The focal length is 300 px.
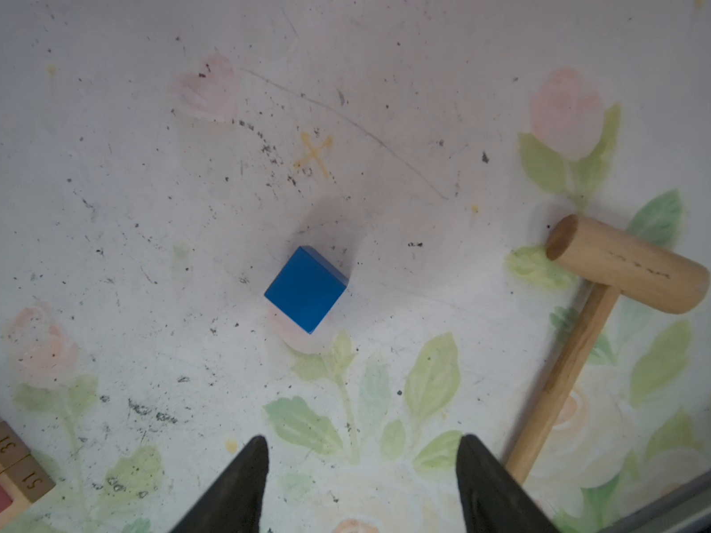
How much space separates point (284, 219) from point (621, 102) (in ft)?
0.65

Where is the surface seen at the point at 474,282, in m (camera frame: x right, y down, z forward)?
(0.070, 0.010, 0.174)

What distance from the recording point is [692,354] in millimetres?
172

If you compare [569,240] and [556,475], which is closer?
[569,240]

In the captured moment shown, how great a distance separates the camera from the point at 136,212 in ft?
0.58

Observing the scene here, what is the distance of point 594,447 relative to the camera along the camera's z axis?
0.18 m

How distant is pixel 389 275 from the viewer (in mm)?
175

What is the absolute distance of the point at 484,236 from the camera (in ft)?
0.56

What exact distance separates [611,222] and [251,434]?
24.5 cm

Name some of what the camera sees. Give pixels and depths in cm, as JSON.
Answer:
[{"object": "dark blue cube", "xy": [305, 290], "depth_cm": 14.8}]

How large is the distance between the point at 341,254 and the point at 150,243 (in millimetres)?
112

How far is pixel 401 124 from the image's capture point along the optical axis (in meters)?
0.17

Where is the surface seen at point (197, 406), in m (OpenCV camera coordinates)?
(-0.097, 0.081, 0.183)

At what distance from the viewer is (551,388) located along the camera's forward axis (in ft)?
0.54

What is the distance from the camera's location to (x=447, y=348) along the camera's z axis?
0.579 ft

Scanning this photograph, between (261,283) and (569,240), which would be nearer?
(569,240)

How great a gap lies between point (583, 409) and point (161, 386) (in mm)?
259
